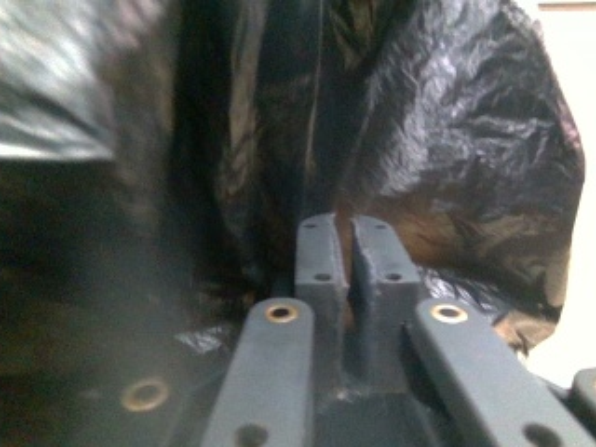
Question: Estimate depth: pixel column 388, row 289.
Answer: 3.1in.

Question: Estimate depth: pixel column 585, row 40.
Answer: 49.8in.

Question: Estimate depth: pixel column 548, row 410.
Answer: 1.9in.

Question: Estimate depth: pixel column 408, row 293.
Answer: 3.1in.

